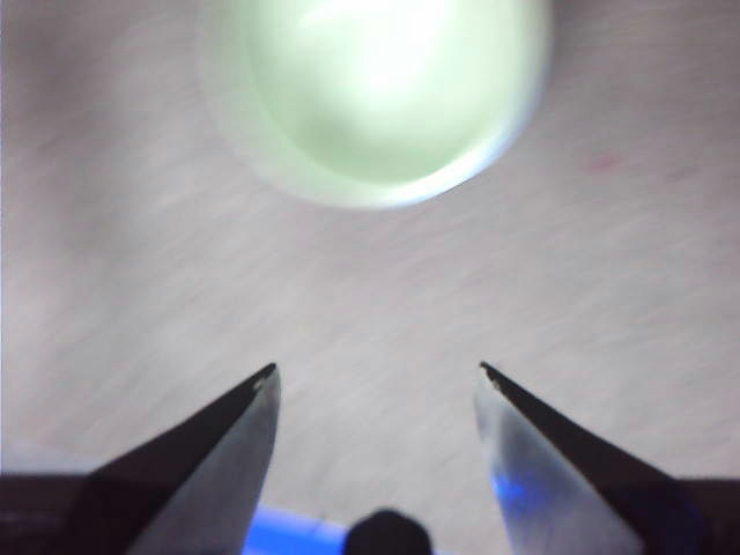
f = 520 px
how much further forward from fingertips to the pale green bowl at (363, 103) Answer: About 185 mm.
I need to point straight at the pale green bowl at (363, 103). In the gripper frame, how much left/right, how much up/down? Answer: Left 8 mm and up 57 mm.
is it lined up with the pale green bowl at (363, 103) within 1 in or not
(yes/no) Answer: No.
